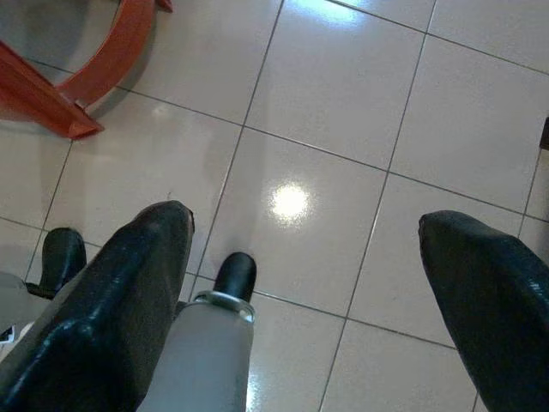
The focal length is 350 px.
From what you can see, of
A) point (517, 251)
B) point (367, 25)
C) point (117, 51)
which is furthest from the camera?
point (367, 25)

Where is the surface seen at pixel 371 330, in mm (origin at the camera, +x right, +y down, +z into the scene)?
(174, 236, 638)

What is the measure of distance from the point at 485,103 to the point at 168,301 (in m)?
0.759

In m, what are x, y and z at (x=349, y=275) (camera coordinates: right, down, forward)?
(0.135, 0.135, 0.639)

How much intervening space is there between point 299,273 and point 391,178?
24.5 cm

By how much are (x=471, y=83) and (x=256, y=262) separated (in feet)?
1.749

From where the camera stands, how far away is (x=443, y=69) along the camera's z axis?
0.664 meters

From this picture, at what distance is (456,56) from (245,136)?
0.435 meters

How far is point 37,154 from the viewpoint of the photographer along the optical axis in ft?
1.961

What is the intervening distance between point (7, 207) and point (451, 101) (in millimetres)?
826

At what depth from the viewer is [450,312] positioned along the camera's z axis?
0.084m

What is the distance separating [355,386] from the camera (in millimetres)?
631

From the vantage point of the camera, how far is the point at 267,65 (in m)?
0.641

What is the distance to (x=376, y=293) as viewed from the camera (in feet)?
2.105

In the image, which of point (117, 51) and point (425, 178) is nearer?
point (117, 51)

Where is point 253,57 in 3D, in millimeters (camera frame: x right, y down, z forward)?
(-42, -268, 640)

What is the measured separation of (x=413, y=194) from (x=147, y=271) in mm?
652

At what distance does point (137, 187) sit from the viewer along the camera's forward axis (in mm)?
617

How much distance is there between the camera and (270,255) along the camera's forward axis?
0.631 m

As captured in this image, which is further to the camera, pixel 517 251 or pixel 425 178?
pixel 425 178

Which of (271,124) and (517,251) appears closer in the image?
(517,251)

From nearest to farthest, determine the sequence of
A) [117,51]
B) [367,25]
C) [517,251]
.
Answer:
1. [517,251]
2. [117,51]
3. [367,25]

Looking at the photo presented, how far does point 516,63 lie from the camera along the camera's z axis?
0.677 m
